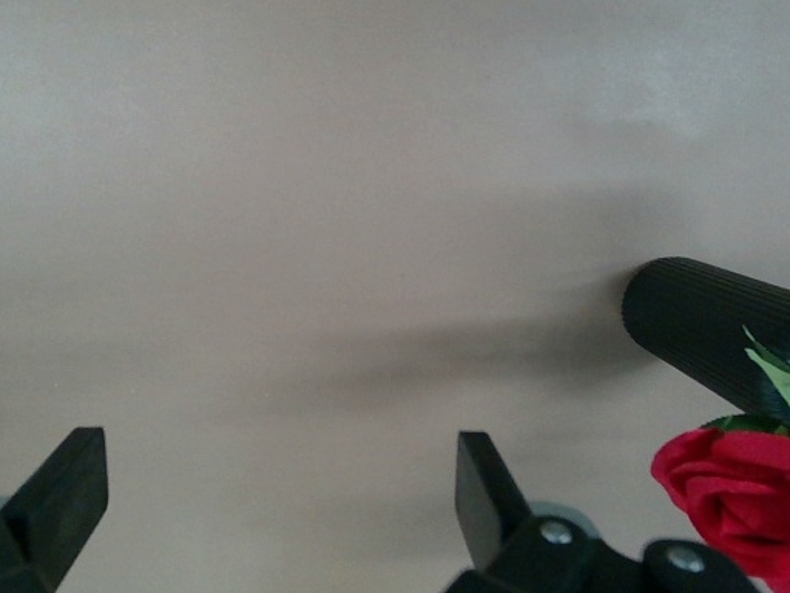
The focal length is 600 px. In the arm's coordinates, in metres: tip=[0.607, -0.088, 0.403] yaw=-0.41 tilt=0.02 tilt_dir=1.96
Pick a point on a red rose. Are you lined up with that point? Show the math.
Red rose: at (739, 481)
Where the gripper would land: (318, 246)
Error right in the image ~ 0.168 m
Error up in the image ~ -0.046 m
Image right, in the arm's axes = (cos(yaw), sin(yaw)) = (cos(-0.41), sin(-0.41)) = (0.917, -0.399)
Image up, in the arm's axes = (-sin(yaw), cos(yaw)) = (0.399, 0.917)
Move = error right * image right + error up * image up = 0.168 * (0.917, -0.399) + (-0.046) * (0.399, 0.917) = (0.136, -0.109) m
New position = tip + move = (0.607, -0.088) + (0.136, -0.109) = (0.743, -0.197) m
Length of the move = sqrt(0.136**2 + (-0.109)**2) = 0.174 m
Lined up (within 0.02 m)? 0.174 >= 0.02, so no
